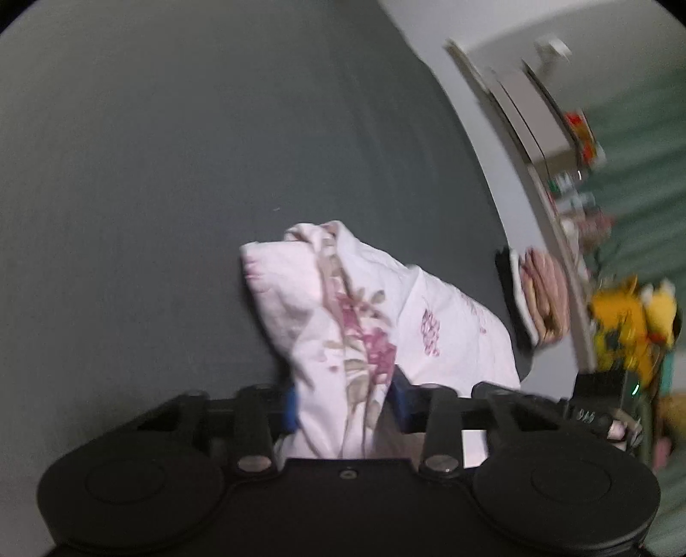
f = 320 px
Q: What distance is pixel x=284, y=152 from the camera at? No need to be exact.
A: 20 cm.
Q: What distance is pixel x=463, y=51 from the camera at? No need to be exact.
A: 79 cm.
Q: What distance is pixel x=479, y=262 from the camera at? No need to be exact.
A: 48 cm.
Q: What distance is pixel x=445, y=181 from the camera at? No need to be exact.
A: 48 cm.
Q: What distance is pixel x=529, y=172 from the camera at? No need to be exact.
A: 67 cm.
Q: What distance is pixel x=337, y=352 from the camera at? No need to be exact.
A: 12 cm.
